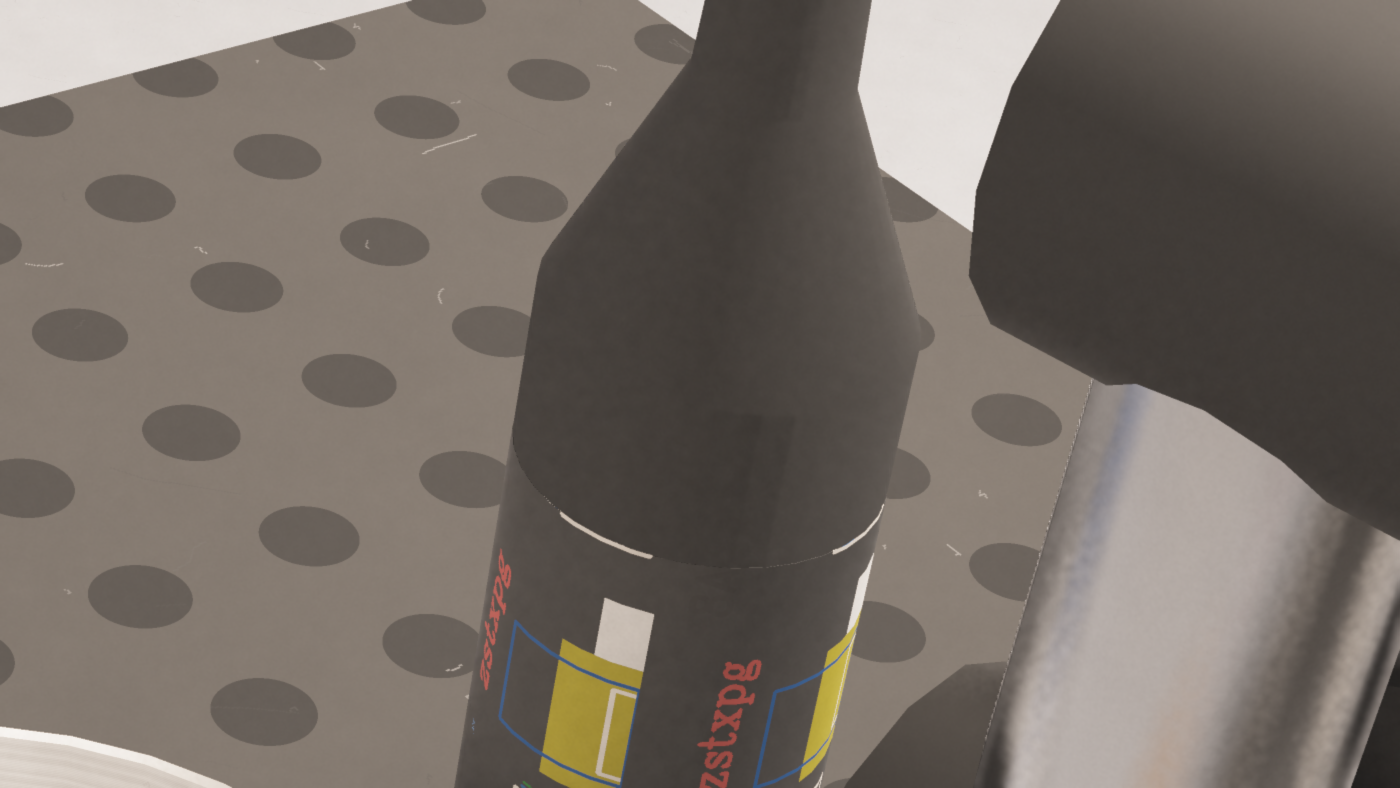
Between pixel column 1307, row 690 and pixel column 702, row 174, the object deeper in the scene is pixel column 702, row 174.
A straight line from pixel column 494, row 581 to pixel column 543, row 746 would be 1.4 inches long.
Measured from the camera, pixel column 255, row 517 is 39.8 inches away.
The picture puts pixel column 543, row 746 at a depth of 31.5 inches.
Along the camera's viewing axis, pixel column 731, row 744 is 31.2 inches out.
